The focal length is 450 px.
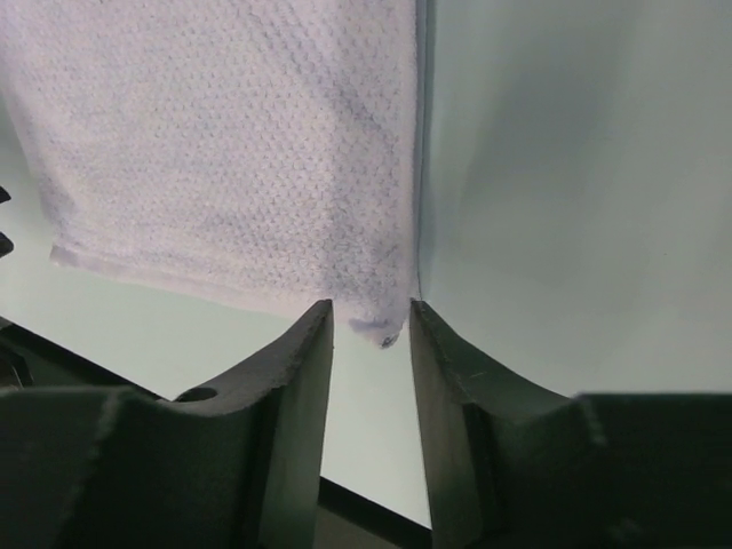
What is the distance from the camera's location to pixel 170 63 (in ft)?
0.640

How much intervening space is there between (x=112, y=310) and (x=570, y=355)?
0.272m

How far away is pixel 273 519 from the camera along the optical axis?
7.0cm

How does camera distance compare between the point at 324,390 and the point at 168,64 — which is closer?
the point at 324,390

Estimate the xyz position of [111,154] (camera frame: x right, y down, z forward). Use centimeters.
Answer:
(-14.0, -5.9, 23.3)

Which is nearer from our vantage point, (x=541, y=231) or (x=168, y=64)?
(x=541, y=231)

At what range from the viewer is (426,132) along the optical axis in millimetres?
160

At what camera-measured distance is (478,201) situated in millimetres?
161

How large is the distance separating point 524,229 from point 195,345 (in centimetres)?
20.0

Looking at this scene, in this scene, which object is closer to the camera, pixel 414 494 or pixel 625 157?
pixel 625 157

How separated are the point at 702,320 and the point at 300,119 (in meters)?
0.158

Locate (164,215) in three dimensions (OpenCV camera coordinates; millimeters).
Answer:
(-113, -28, 235)

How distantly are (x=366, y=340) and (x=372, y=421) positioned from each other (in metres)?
0.048

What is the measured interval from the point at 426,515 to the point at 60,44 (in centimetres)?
30.2

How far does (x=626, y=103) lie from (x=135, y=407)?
0.479 ft

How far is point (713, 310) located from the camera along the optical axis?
141mm

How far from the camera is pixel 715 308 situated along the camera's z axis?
0.140 metres

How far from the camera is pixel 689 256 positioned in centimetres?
13.9

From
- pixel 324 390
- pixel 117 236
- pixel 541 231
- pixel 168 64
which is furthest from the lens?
pixel 117 236

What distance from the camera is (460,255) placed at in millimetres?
171

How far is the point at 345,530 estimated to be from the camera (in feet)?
0.859

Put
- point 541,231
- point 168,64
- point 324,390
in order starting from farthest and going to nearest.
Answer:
point 168,64, point 541,231, point 324,390

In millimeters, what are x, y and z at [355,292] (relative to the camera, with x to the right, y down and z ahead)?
(-10, 10, 197)
